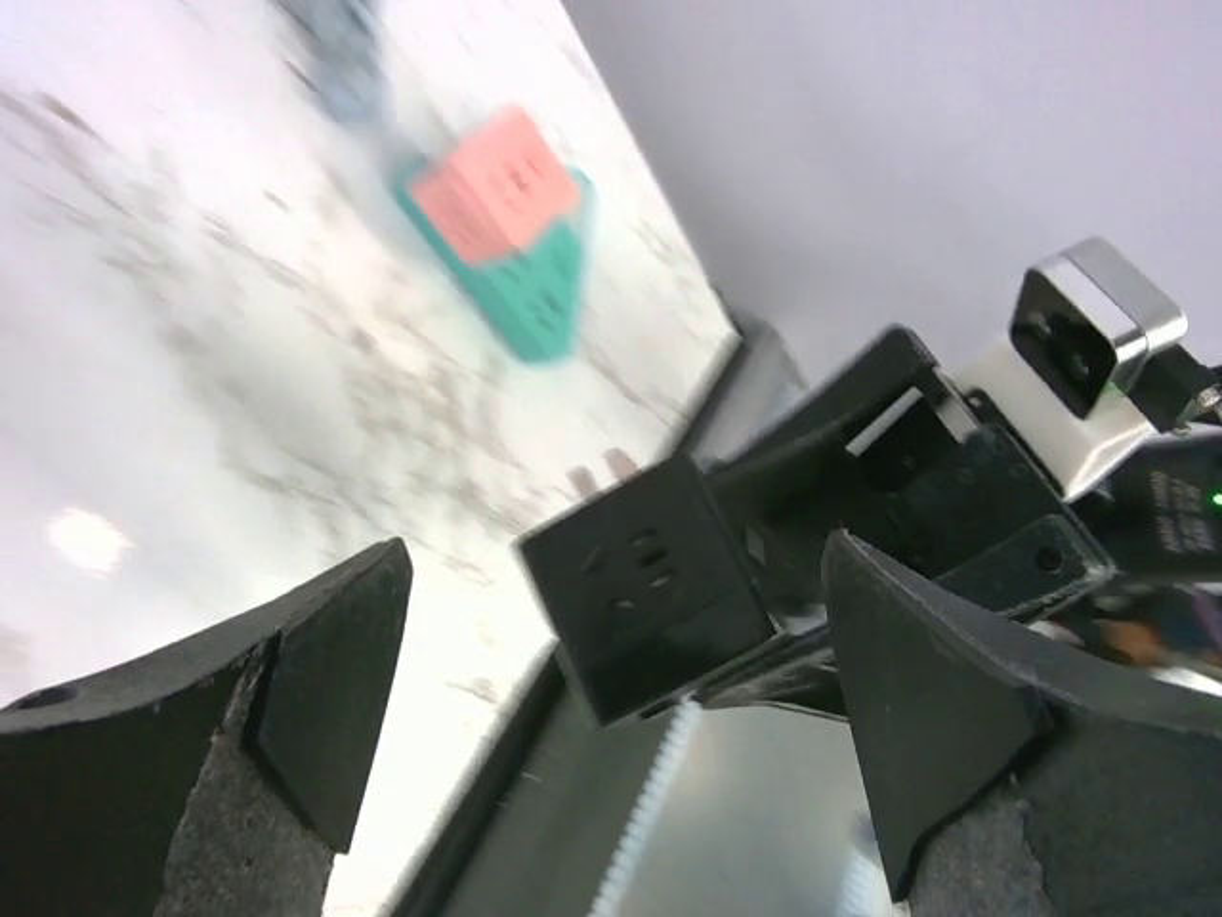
Q1. Along the viewing direction, how far away is the small teal block at 527,291?
A1. Maybe 0.490 metres.

Q2. Hey, how wide's the pink socket cube at 503,186?
A2. About 0.081 metres.

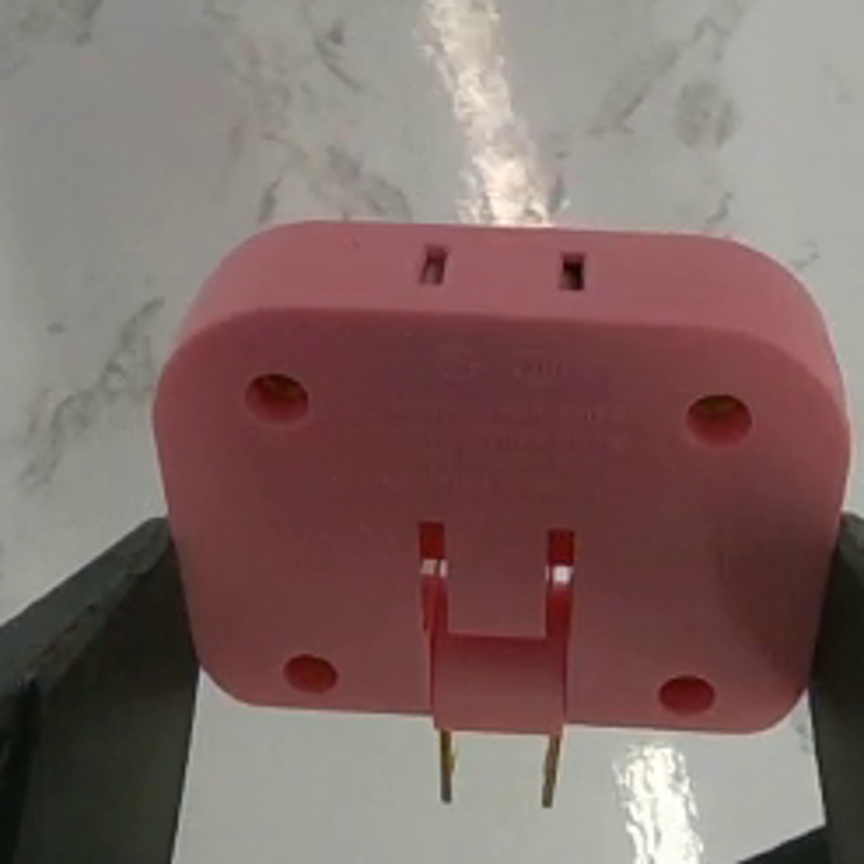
Q3. Along the viewing direction, how far away is the pink plug at 505,477?
A3. Maybe 0.126 metres.

Q4. Hey, how wide's the pink plug at 505,477?
A4. About 0.062 metres.

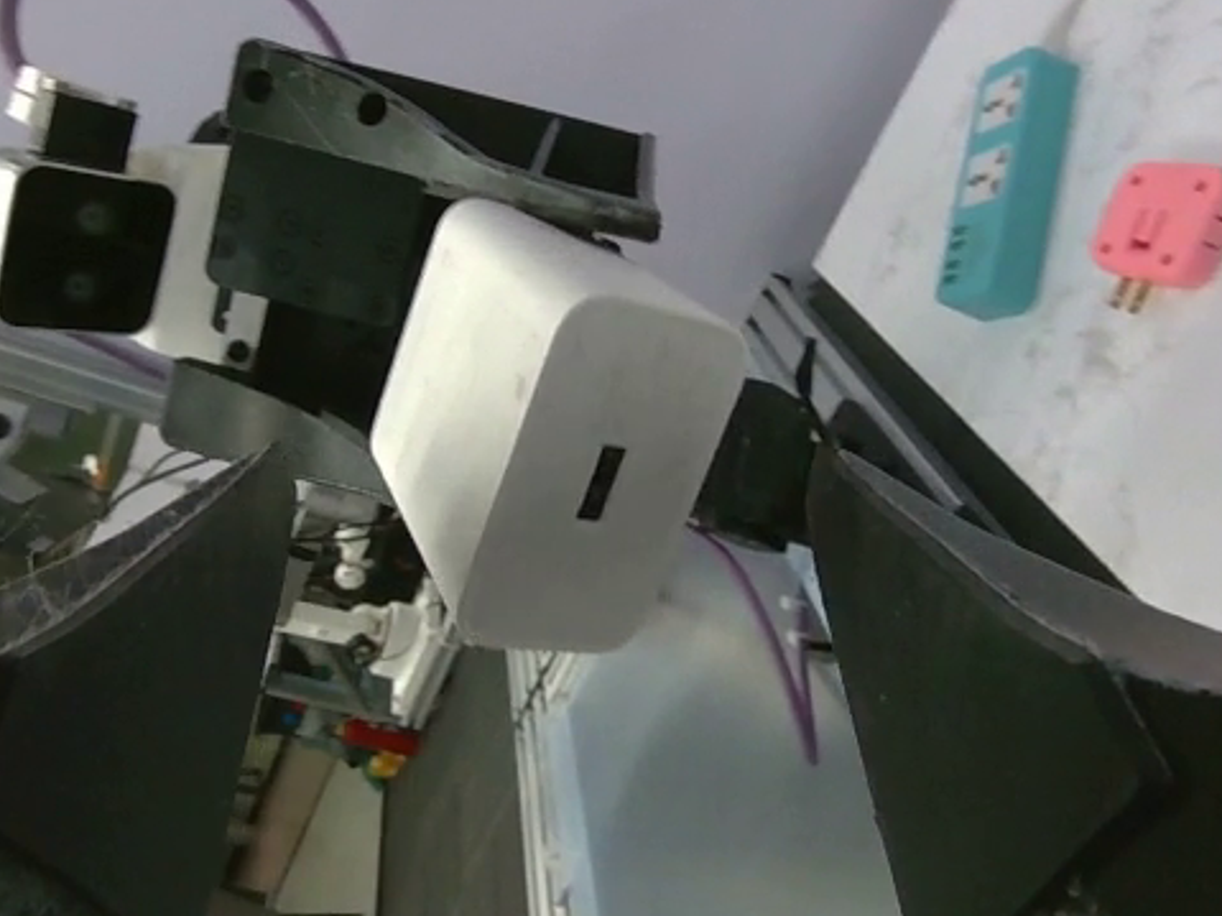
Q5. Along the viewing direction, how far away is the pink adapter at 1169,223?
A5. Maybe 0.460 metres.

Q6. Hey, how wide's the teal power strip at 1029,90?
A6. About 0.056 metres.

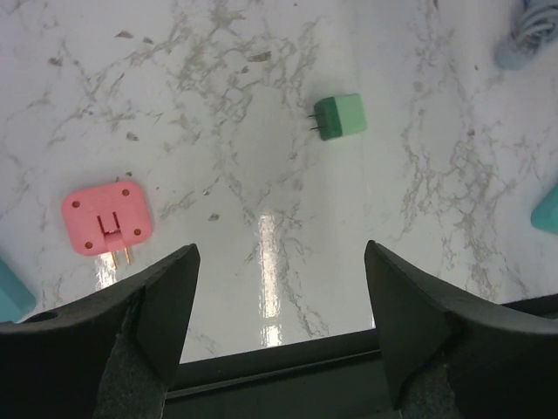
Q7. Along the viewing direction, how far away is the small green adapter at 340,115?
A7. Maybe 0.345 metres.

Q8. Hey, how wide's the small green adapter at 340,115?
A8. About 0.049 metres.

